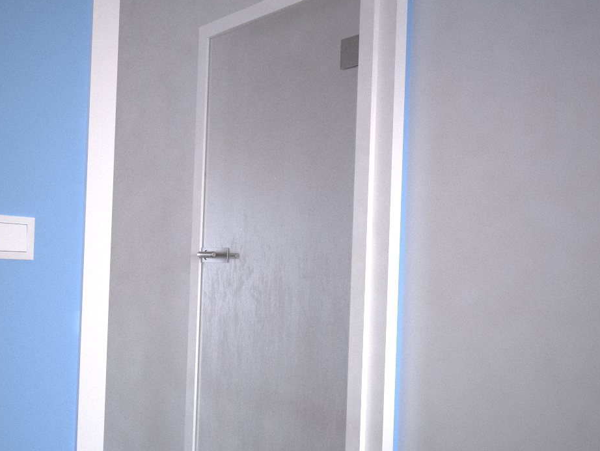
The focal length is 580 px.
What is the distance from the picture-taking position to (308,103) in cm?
210

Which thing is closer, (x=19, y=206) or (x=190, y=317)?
(x=19, y=206)

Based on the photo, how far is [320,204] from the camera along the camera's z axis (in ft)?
6.62

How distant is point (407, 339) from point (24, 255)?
1202 mm

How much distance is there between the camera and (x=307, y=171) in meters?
2.07

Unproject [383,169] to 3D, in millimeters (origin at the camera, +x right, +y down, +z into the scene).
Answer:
(269, -178, 1865)

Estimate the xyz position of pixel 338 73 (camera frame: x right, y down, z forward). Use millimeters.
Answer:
(133, -516, 2009)

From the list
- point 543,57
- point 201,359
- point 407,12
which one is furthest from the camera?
point 201,359

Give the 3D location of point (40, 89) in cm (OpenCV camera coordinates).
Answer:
(-49, -26, 112)

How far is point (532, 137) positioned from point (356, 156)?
549 millimetres

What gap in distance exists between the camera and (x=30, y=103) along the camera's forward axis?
3.62 ft

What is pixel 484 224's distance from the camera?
169 centimetres

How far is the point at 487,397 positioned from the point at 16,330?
1248mm

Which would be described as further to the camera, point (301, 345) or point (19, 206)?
point (301, 345)

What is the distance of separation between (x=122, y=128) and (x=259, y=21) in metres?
1.46

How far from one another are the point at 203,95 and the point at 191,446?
1.49 meters

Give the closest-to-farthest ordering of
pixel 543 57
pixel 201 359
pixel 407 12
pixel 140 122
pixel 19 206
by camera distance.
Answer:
pixel 19 206 < pixel 543 57 < pixel 407 12 < pixel 201 359 < pixel 140 122

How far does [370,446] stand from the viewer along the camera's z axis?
5.93 feet

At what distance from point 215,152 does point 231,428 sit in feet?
3.69

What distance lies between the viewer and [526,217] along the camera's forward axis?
1601 millimetres

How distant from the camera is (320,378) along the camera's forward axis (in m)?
1.95

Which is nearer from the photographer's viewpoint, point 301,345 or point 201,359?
point 301,345

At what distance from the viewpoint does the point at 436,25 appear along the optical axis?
188 centimetres
